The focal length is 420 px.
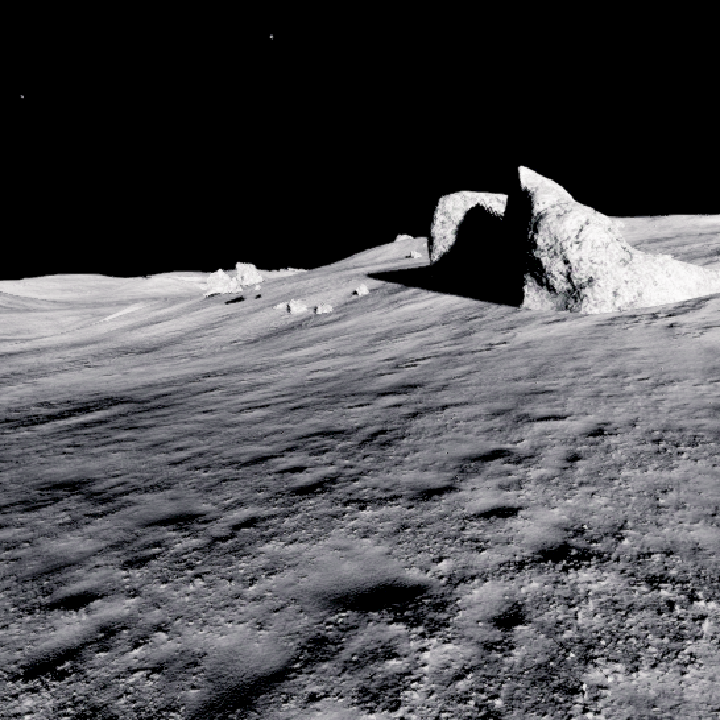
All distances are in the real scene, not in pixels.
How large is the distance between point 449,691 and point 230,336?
3698 cm

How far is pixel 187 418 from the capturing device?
14.0m

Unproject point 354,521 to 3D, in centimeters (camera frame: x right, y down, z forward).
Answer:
(-10, 247, 636)

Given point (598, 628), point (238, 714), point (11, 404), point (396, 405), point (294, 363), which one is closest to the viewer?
point (238, 714)

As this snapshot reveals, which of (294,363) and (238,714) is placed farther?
(294,363)

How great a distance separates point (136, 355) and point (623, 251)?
37167mm

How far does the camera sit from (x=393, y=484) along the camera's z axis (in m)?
7.40

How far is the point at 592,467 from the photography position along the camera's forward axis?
724 cm

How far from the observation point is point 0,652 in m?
4.46

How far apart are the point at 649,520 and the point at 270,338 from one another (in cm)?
2942

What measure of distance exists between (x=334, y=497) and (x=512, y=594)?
3.33 m

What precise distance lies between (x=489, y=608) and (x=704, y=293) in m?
20.7

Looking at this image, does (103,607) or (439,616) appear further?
(103,607)

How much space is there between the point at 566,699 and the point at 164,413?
49.1ft

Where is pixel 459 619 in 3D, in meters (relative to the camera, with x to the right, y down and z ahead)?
(1.03, 2.70, 4.33)

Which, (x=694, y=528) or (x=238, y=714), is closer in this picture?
(x=238, y=714)

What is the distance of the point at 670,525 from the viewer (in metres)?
5.56

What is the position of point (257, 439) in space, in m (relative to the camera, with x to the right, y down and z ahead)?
(-2.64, 2.08, 10.76)

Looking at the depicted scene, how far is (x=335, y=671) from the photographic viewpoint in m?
3.84

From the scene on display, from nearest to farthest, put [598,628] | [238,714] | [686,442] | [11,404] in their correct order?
[238,714]
[598,628]
[686,442]
[11,404]

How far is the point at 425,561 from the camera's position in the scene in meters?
5.26

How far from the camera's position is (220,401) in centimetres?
1583

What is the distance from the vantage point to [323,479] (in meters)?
7.93
